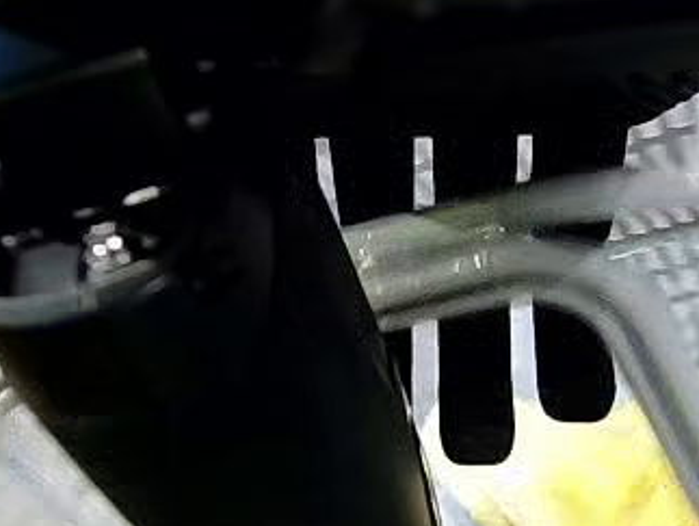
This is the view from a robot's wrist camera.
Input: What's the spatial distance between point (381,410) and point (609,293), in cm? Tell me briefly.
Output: The Euclidean distance from point (381,410) to point (609,293) measures 5.6 centimeters.
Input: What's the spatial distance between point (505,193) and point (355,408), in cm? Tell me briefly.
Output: The Euclidean distance from point (505,193) to point (355,408) measures 5.3 centimeters.
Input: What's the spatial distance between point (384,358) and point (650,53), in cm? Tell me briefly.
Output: The Euclidean distance from point (384,358) to point (650,53) measures 4.2 centimeters.
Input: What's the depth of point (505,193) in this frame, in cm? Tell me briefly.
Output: Point (505,193) appears at a camera distance of 10.7 centimeters.
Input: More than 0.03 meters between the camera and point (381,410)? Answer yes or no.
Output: yes
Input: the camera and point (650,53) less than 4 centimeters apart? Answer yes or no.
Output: no
